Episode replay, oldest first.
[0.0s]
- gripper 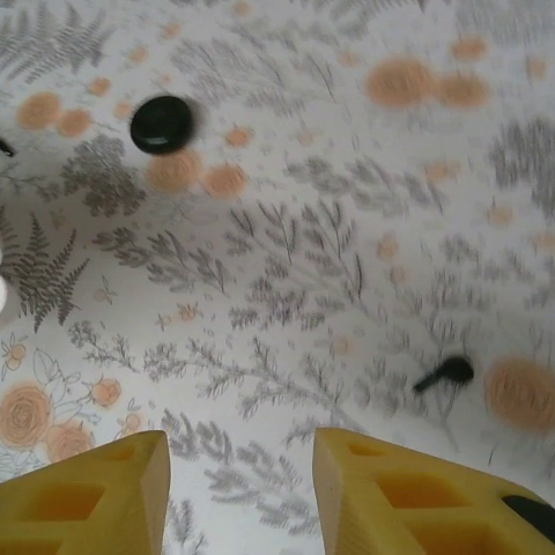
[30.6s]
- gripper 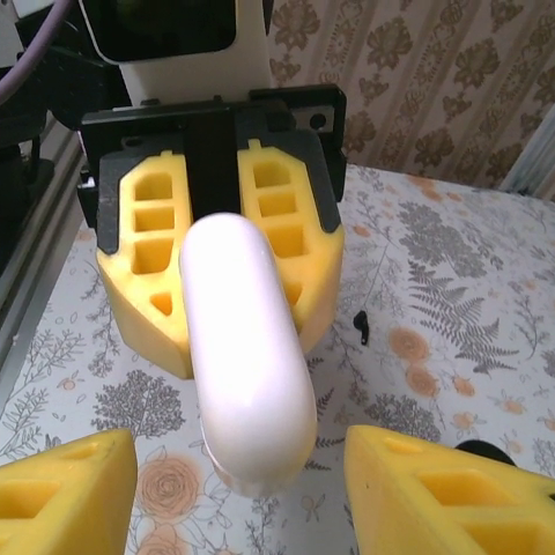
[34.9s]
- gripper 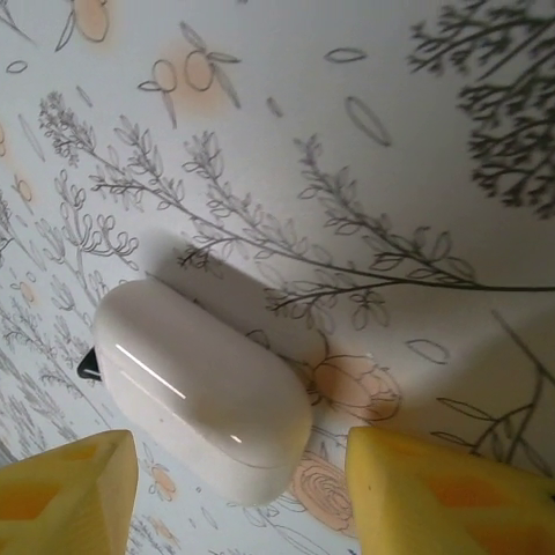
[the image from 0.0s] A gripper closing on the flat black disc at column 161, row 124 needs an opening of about 4.8 cm.
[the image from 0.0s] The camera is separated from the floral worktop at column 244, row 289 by 28.7 cm.
